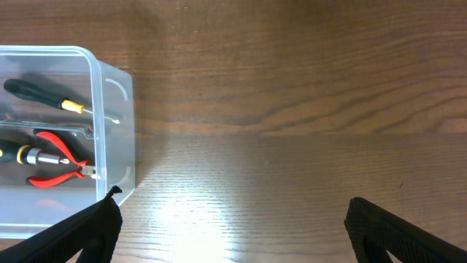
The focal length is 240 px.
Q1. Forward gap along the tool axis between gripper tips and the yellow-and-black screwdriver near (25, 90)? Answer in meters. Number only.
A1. 0.233

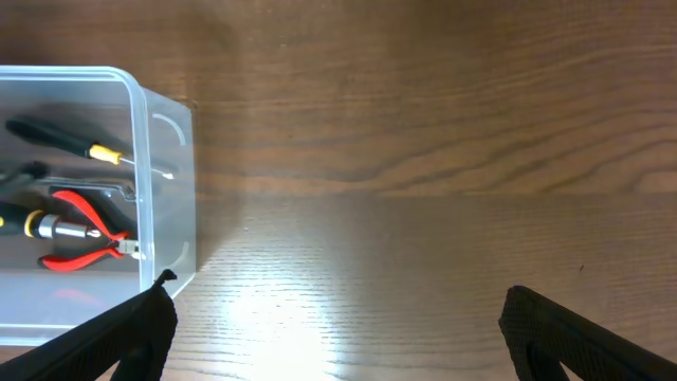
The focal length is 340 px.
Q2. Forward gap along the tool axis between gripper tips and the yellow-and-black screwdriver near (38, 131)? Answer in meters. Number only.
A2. 0.232

